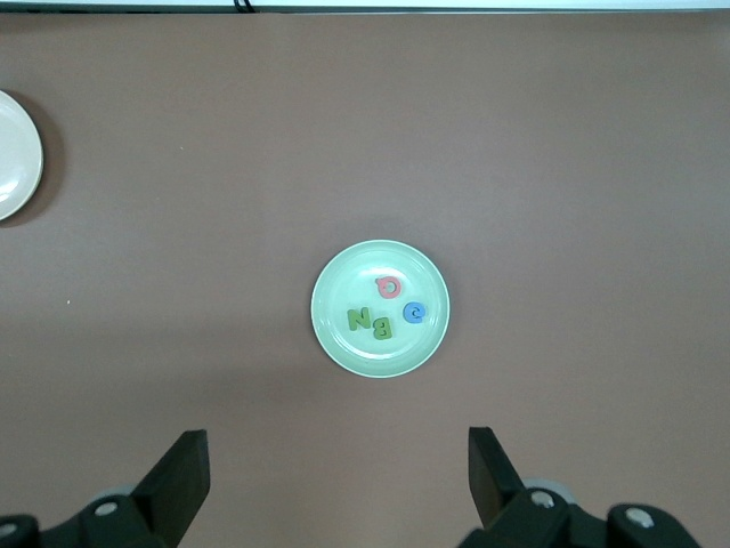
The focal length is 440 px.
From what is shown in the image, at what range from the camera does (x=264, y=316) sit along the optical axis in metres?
0.651

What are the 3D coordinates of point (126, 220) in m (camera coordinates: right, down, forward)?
(-0.354, -0.080, 0.642)

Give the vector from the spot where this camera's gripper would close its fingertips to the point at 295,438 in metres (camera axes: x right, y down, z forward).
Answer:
(-0.096, 0.184, 0.493)

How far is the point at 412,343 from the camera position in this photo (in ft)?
2.128

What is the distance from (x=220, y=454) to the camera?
2.148ft

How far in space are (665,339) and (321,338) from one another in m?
0.520

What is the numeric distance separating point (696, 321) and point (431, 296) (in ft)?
1.339

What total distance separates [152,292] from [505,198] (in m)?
0.540

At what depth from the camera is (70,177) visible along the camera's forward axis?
63.8 cm

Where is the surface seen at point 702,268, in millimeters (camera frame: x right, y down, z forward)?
(507, -11, 662)

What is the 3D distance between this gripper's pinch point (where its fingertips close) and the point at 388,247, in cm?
48.7

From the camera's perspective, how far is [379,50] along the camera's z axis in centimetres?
64.3

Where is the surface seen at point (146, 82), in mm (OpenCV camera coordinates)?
(-322, -281, 637)

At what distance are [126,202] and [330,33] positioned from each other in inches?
15.25

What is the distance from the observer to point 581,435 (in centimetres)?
66.6

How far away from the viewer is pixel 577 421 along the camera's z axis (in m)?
0.665

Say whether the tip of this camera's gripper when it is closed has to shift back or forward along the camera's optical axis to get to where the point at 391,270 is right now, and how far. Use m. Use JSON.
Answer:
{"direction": "forward", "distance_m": 0.485}

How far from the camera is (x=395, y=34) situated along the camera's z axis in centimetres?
64.3

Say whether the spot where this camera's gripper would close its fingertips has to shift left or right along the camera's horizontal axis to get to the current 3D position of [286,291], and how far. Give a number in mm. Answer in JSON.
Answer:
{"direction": "left", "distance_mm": 108}

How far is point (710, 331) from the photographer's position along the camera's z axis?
0.666 metres

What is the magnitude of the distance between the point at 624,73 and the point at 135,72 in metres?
0.721

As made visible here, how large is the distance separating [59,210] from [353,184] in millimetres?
430
